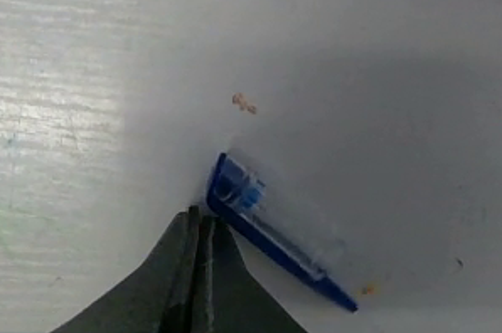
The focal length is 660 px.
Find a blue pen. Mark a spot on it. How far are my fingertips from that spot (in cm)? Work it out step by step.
Where the fingertips would meet: pixel (203, 229), depth ≈ 14.9 cm
Blue pen: pixel (241, 200), depth ≈ 15.0 cm
Ahead = object depth − fingertip depth = 15.0 − 14.9 = 0.1 cm
Right of the fingertips ≈ 0.9 cm
Down from the fingertips ≈ -0.6 cm
Distance = √(ahead² + right² + down²) = √(0.1² + 0.9² + (-0.6)²) = 1.1 cm
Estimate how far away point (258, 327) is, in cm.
8.4
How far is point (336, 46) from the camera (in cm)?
13.7
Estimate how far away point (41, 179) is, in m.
0.149
